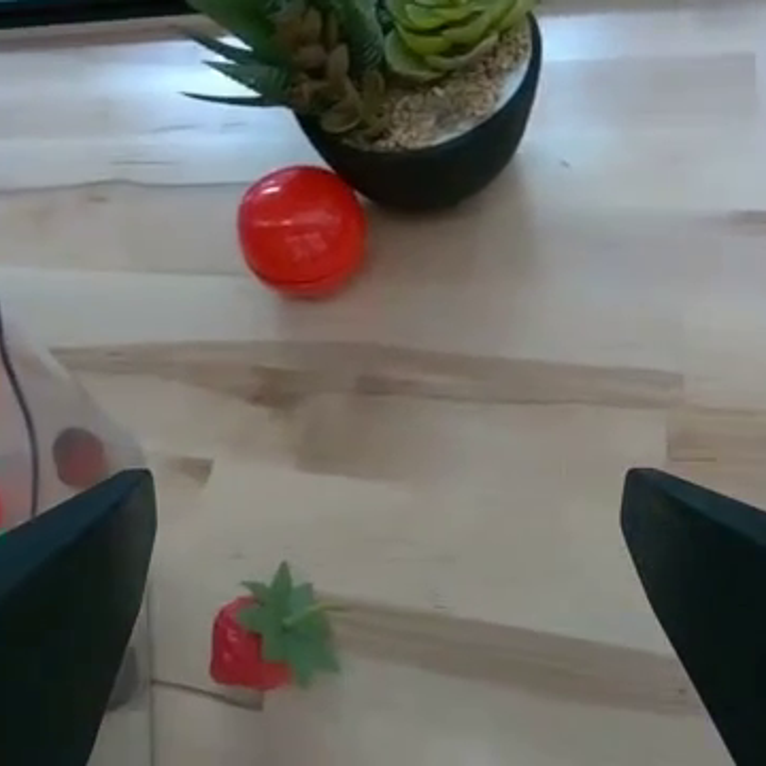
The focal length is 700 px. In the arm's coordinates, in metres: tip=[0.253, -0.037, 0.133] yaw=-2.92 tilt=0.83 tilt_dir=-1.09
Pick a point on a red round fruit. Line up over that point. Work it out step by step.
Red round fruit: at (301, 215)
Where the gripper would land: (489, 609)
Offset right in the image ≈ -0.061 m
Offset up in the image ≈ 0.150 m
Image right, in the arm's axes = (cos(yaw), sin(yaw)) = (cos(-2.92), sin(-2.92)) = (-0.976, -0.220)
Image up, in the arm's axes = (-sin(yaw), cos(yaw)) = (0.220, -0.976)
Move = offset right × image right + offset up × image up = -0.061 × (-0.976, -0.220) + 0.150 × (0.220, -0.976) = (0.093, -0.133) m
Target = tip + move = (0.253, -0.037) + (0.093, -0.133) = (0.346, -0.170) m
Distance to move = √(0.093² + (-0.133)²) = 0.162 m
Already lined up (within 0.02 m)? 0.162 ≥ 0.02, so no
